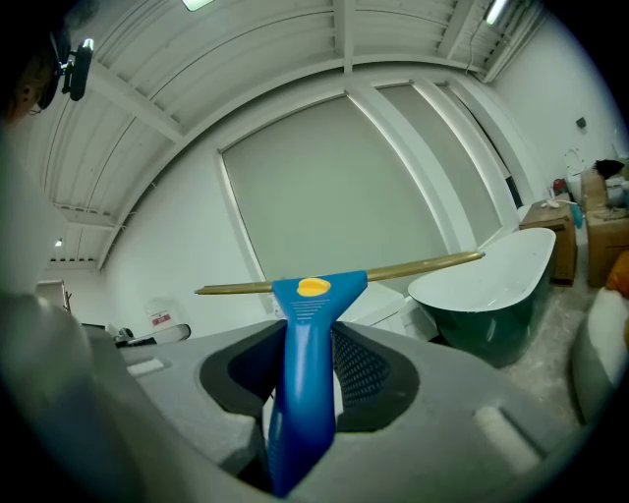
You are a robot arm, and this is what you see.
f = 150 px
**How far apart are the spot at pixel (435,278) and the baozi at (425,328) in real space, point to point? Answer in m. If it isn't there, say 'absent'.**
absent

**Where in the image can you see the blue handle? If it isn't there, say 'absent'.**
(302,363)

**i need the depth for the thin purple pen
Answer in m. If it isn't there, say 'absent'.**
absent

**Find the depth of the spot at pixel (309,135). Answer in m.**
1.150

